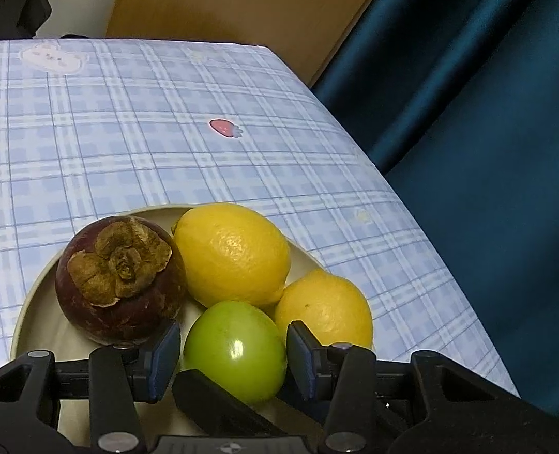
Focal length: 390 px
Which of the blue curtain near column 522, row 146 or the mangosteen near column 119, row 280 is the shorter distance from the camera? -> The mangosteen.
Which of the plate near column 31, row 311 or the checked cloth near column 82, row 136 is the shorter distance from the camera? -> The plate.
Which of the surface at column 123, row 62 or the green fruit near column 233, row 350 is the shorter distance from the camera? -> The green fruit near column 233, row 350.
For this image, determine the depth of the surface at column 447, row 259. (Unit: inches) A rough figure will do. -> 17 inches.
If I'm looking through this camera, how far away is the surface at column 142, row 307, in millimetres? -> 146 millimetres.
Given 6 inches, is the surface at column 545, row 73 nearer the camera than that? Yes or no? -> No.
